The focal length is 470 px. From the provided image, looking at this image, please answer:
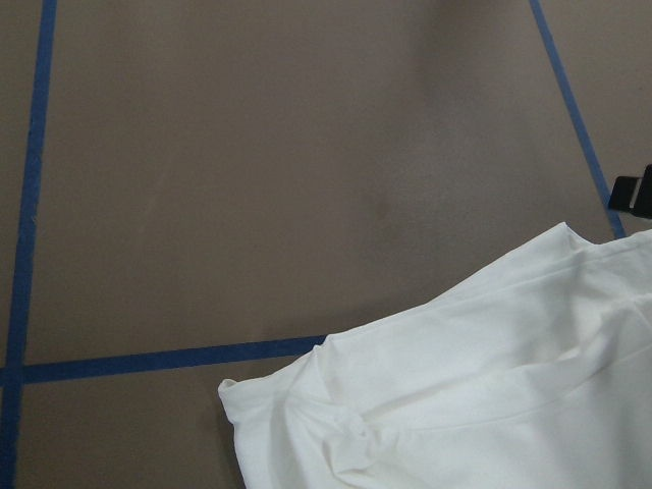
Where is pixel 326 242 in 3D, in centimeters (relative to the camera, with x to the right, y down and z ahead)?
(0.0, -0.3, 30.7)

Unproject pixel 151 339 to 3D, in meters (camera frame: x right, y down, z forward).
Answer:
(-0.100, 0.053, 0.271)

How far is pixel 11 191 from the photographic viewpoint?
0.29 metres

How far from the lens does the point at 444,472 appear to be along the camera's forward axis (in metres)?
0.27

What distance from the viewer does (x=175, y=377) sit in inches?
10.46

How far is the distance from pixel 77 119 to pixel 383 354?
249 mm

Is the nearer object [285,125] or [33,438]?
[33,438]

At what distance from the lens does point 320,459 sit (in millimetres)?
249

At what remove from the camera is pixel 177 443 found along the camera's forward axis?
25.4 centimetres

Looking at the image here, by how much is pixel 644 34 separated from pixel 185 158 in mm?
423

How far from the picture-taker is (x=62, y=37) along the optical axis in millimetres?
334

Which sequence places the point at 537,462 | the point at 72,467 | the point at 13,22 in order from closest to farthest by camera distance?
1. the point at 72,467
2. the point at 537,462
3. the point at 13,22

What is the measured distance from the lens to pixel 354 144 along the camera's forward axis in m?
0.34

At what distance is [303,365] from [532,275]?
16.7 cm

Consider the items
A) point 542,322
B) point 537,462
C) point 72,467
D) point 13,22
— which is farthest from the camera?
point 13,22

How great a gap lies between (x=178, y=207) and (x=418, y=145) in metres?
0.17

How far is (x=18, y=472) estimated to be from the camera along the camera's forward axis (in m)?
0.24

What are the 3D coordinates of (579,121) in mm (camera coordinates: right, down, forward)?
(203, -101, 380)

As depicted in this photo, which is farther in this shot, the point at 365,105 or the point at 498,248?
the point at 365,105

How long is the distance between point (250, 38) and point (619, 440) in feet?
1.22

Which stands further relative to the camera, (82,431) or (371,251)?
(371,251)

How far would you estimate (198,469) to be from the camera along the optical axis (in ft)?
0.82

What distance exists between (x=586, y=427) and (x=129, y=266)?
29.3 cm
